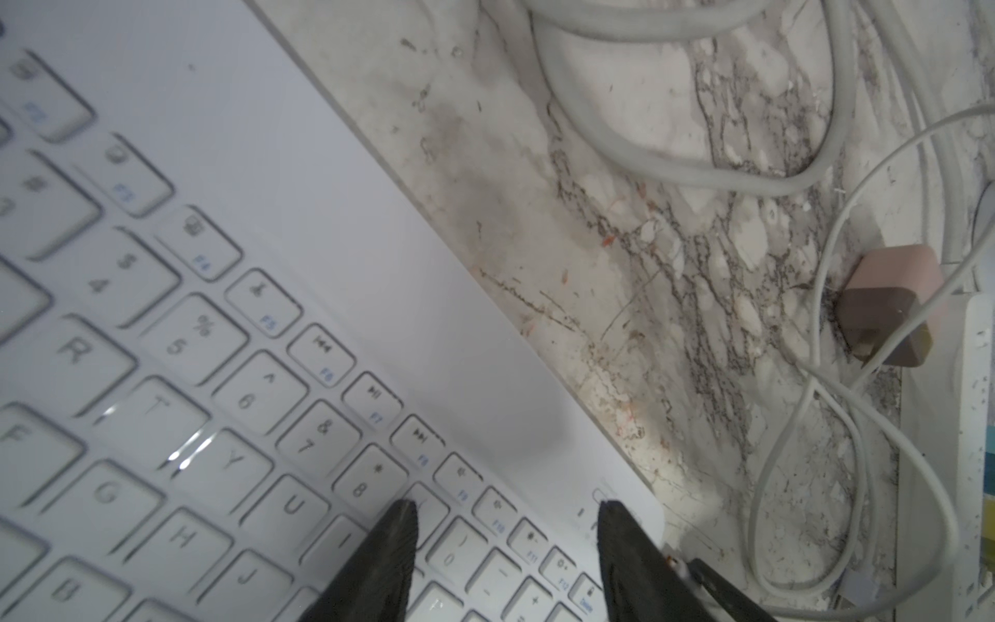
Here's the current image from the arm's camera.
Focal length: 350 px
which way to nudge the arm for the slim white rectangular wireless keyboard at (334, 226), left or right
Left, judging by the image.
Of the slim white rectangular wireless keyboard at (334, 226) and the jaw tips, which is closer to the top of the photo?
The slim white rectangular wireless keyboard at (334, 226) is nearer the top of the photo than the jaw tips.
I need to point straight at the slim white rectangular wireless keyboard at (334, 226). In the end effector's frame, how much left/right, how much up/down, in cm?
Move 4.1 cm to the left and 6.8 cm up.
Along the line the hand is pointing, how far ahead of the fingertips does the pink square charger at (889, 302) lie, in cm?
The pink square charger at (889, 302): 9.1 cm.
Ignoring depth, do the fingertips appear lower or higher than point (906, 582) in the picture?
The fingertips are higher in the picture.
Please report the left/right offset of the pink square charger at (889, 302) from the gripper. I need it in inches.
Should be 7.4 in to the right.
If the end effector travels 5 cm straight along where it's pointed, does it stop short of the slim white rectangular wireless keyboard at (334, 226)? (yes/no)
No
